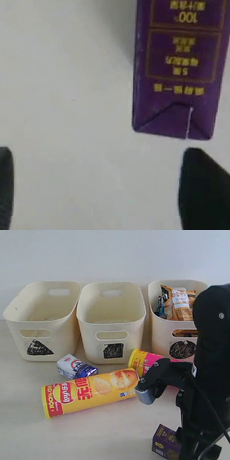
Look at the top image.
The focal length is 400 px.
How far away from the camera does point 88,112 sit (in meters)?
0.22

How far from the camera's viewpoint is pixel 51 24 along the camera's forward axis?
0.20 metres

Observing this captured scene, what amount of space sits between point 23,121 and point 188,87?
0.11 m

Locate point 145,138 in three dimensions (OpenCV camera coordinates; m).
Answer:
(0.017, 0.013, 0.225)

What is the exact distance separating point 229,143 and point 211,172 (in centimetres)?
12.4

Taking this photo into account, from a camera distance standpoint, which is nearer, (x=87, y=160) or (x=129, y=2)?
(x=129, y=2)

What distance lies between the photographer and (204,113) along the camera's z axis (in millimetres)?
154

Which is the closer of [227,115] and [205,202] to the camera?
[205,202]

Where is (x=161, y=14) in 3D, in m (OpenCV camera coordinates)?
(0.016, -0.035, 0.138)

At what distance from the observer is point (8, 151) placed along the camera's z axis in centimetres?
11.3

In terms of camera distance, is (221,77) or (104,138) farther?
(104,138)

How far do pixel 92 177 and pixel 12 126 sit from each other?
0.06m

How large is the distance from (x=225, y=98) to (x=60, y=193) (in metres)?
0.11

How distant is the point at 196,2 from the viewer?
0.14 m

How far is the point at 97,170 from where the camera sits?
0.24 m

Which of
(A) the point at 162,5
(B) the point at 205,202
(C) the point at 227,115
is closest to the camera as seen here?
(B) the point at 205,202

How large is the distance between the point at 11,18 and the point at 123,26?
57 mm

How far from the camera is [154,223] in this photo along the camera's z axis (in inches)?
9.93

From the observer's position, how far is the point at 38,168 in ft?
0.79

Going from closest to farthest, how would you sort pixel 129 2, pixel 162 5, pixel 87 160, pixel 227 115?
pixel 162 5
pixel 129 2
pixel 227 115
pixel 87 160

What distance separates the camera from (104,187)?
244 mm

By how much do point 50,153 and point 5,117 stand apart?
0.03 meters

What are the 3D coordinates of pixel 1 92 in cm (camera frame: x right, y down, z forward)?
(-6.3, -1.2, 22.0)
